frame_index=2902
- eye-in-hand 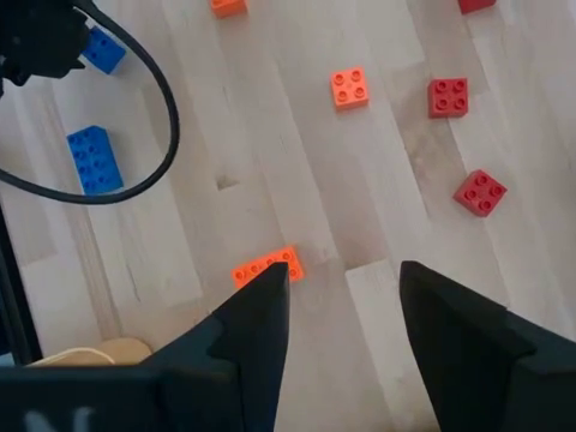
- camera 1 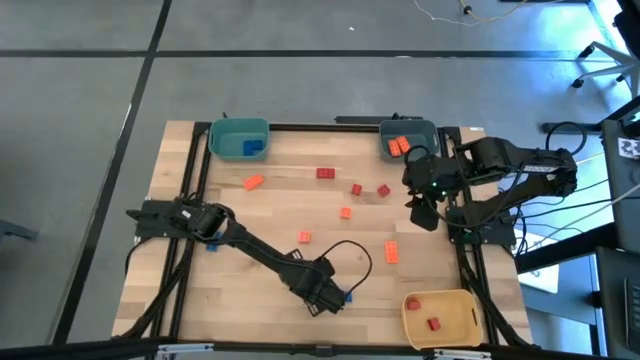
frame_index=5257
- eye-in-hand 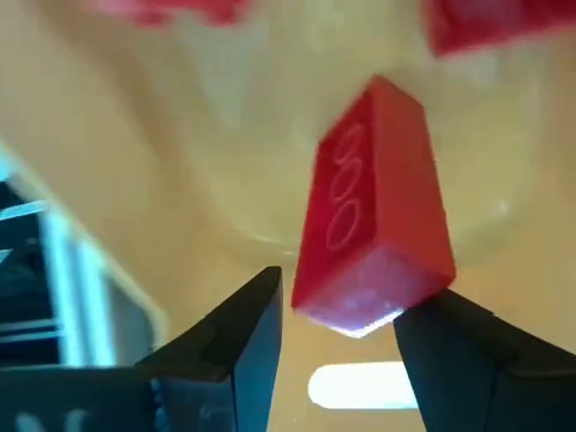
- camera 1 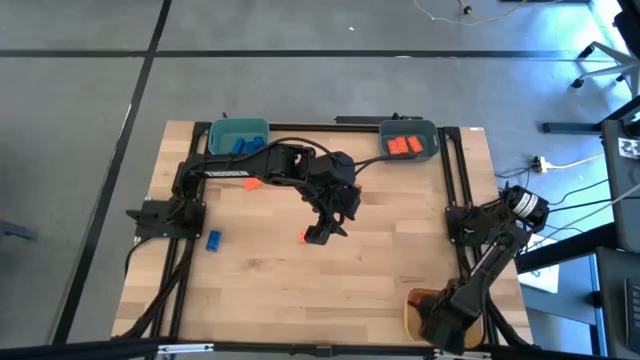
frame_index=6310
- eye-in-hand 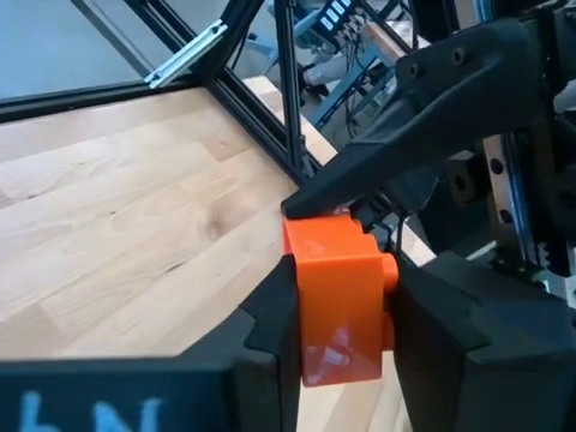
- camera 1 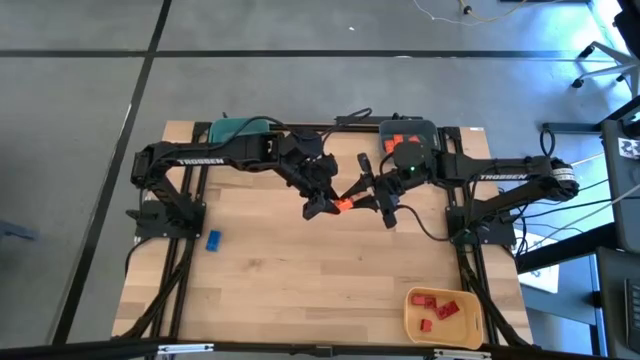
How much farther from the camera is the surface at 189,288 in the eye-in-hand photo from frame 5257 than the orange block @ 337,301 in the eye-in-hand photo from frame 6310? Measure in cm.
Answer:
6.7 cm
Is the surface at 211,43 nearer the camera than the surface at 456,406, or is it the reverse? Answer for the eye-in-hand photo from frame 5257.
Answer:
the surface at 456,406
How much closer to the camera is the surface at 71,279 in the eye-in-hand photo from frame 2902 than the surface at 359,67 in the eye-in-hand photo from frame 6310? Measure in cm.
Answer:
138.7 cm
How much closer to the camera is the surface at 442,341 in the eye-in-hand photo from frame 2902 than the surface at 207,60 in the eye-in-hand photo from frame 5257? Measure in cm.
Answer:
4.0 cm
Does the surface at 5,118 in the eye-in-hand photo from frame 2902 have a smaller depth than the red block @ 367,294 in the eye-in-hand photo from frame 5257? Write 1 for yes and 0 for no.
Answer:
0
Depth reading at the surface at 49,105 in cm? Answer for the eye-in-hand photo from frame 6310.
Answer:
47.0 cm
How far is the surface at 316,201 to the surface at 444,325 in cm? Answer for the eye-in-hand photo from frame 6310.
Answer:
6.5 cm
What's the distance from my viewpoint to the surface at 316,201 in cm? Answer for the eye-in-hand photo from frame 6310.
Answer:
12.5 cm
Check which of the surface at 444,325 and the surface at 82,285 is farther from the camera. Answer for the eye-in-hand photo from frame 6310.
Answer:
the surface at 82,285
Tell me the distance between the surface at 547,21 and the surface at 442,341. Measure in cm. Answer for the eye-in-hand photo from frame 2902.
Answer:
40.8 cm
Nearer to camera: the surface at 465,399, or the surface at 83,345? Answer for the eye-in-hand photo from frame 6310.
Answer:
the surface at 465,399
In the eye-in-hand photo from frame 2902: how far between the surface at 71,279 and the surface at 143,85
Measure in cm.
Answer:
21.6 cm
